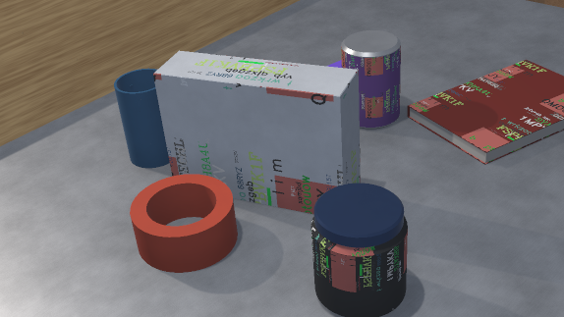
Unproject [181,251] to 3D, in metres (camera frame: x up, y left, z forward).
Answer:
(-0.095, 0.103, 0.743)

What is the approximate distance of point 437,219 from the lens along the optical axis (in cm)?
80.5

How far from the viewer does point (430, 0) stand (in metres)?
1.31

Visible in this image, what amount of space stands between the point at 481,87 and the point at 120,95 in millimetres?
478

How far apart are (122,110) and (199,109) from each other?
0.14 metres

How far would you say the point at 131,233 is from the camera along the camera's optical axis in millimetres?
819

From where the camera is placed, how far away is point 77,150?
3.205 ft

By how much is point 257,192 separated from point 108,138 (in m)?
0.27

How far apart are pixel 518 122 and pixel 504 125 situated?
1.8 centimetres

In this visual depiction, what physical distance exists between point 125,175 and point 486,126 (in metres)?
0.45

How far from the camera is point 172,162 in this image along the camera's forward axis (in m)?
0.87

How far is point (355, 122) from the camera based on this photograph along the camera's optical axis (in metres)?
0.79

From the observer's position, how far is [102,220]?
33.18 inches

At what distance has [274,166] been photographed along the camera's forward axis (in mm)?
808

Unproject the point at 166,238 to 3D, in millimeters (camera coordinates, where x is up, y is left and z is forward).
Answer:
(-82, 117, 735)

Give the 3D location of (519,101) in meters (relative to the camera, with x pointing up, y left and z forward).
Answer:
(0.073, -0.302, 0.963)

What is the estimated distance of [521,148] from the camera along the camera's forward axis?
90.5cm

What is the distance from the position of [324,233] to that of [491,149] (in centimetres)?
31.6
